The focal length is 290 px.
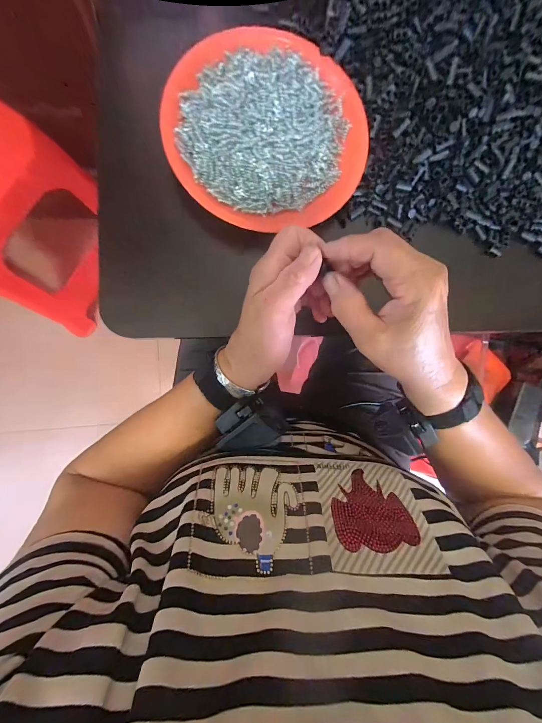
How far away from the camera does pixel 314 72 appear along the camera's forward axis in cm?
28.4

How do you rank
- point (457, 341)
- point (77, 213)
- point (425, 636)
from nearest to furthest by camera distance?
point (425, 636)
point (457, 341)
point (77, 213)

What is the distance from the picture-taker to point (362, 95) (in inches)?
11.40

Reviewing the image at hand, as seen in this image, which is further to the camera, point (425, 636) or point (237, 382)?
point (237, 382)

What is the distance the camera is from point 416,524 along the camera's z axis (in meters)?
0.21

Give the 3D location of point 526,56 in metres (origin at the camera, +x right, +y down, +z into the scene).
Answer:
(0.249, -0.296, 0.281)

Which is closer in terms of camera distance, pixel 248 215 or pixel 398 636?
pixel 398 636

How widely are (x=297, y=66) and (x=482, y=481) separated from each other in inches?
17.73

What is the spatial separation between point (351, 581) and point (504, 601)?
3.28 inches

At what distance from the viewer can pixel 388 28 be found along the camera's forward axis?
0.881 ft

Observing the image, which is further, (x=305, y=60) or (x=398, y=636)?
(x=305, y=60)

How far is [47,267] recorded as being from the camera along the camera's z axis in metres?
1.00

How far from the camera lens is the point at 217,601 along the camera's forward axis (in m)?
0.15

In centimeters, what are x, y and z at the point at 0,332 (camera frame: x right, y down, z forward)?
(-93.9, -10.0, 100.2)

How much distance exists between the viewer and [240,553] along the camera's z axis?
0.18 metres

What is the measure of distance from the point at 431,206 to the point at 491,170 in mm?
66

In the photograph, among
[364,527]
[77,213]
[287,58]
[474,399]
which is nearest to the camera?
[364,527]

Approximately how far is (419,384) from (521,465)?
0.16 m

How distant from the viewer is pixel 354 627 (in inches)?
6.07

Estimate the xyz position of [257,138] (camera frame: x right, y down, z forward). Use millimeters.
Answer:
(-13, -213, 277)

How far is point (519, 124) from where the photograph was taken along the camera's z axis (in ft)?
0.95

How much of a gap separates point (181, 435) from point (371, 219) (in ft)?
0.98

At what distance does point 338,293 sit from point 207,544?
18.8 cm
